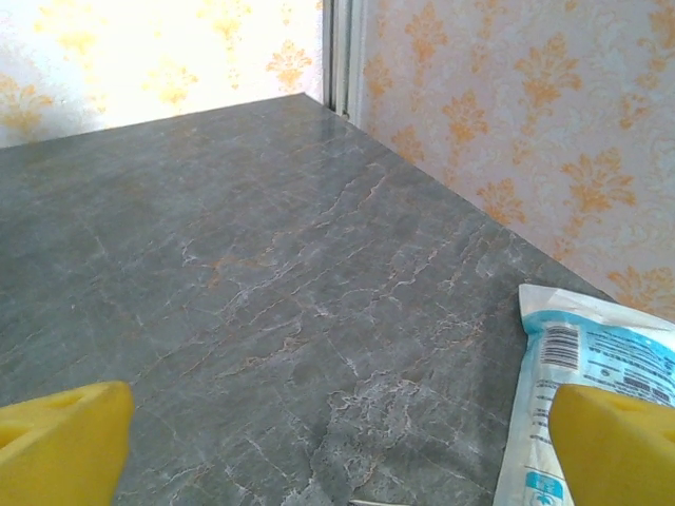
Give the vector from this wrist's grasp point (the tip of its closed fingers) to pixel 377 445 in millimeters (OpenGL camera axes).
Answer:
(16, -55, -95)

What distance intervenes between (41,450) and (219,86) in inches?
18.55

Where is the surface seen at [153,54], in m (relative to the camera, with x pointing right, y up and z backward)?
(-0.193, 0.200, -0.418)

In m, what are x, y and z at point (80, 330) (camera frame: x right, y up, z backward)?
(-0.147, -0.046, -0.231)

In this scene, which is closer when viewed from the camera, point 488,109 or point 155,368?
point 155,368

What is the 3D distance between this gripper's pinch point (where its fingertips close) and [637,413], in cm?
5.7

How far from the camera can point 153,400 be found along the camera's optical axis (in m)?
0.201

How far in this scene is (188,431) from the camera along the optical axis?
0.190m

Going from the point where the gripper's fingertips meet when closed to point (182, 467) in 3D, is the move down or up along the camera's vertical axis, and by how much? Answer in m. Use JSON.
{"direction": "down", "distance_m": 0.060}

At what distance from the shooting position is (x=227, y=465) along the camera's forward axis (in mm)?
179

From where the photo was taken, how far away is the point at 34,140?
1.323 ft

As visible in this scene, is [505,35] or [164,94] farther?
[164,94]

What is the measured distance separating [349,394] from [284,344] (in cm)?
4.7

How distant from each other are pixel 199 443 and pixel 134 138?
0.338 metres

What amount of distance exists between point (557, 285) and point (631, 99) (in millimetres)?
138

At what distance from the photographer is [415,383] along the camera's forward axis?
21.4 cm

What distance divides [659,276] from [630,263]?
0.021 metres

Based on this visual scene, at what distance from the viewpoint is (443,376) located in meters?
0.218

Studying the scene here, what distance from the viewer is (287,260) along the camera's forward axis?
283mm

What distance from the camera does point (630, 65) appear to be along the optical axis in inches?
10.83

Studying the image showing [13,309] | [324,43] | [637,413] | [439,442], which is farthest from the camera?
[324,43]

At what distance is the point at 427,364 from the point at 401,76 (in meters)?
0.350

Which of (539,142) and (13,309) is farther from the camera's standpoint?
(539,142)

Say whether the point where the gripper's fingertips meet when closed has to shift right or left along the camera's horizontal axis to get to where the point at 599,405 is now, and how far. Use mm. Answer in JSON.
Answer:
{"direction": "right", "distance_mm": 49}

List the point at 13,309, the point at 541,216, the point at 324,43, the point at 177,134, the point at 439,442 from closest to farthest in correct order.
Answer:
1. the point at 439,442
2. the point at 13,309
3. the point at 541,216
4. the point at 177,134
5. the point at 324,43

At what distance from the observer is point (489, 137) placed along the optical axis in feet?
1.275

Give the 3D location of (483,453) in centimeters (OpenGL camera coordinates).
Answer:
(6.5, -9.4, -18.7)
